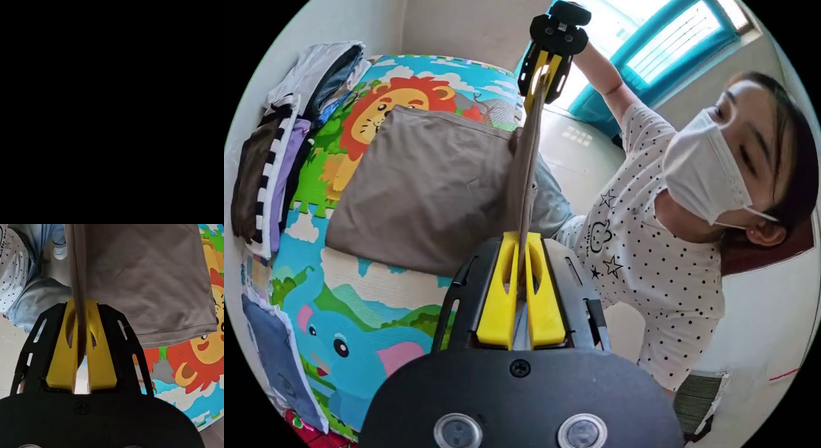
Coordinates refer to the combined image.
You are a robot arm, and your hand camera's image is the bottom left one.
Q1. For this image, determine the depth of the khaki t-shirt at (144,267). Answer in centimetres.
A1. About 46.6 cm

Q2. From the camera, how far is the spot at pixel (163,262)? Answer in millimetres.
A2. About 473 mm

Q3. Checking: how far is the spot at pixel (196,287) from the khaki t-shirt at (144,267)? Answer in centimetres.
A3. About 24.3 cm

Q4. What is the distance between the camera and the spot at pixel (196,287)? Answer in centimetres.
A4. About 50.7 cm

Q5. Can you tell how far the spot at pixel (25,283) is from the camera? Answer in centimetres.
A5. About 62.9 cm

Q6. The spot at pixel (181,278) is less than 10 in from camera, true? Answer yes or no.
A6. No

